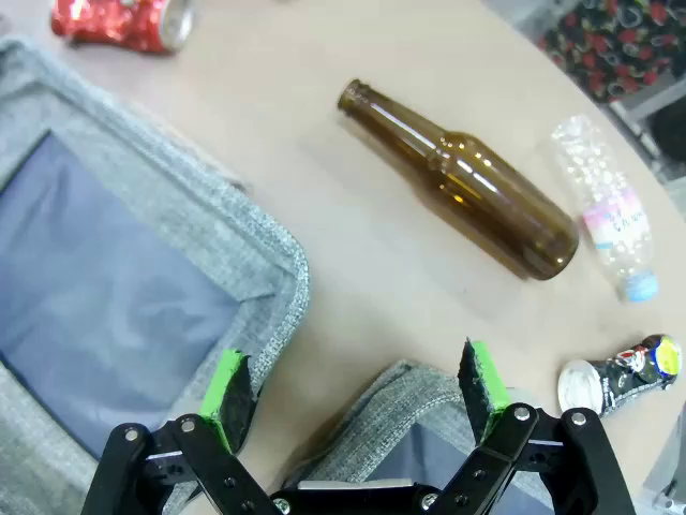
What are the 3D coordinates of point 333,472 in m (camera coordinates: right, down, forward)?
(-0.005, 0.114, 0.194)

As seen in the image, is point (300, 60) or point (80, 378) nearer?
point (80, 378)

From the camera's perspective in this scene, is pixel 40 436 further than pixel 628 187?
No

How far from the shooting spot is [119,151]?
0.232 m

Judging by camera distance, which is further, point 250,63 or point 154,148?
point 250,63

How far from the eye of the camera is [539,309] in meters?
0.289

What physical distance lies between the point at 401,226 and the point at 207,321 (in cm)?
14.9

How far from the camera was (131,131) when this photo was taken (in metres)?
0.178

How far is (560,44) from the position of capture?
816 mm

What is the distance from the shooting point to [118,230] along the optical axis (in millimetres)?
240

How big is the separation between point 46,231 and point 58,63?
0.125 m

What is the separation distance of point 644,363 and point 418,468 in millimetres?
210

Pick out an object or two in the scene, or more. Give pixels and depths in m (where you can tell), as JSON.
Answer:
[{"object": "tan table", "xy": [354, 162], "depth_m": 0.277}, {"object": "clear plastic bottle", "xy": [607, 210]}, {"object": "brown bottle", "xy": [462, 178], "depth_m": 0.240}, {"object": "red can", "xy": [122, 21], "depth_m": 0.227}, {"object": "black-silver can", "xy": [627, 371], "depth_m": 0.245}, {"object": "basket", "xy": [374, 412], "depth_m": 0.213}]

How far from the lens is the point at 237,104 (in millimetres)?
268

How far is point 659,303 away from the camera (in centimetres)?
31.4

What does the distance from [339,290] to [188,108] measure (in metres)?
0.176

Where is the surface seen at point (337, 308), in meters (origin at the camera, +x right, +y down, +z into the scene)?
(-0.004, 0.030, 0.265)

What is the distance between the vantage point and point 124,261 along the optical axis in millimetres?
240
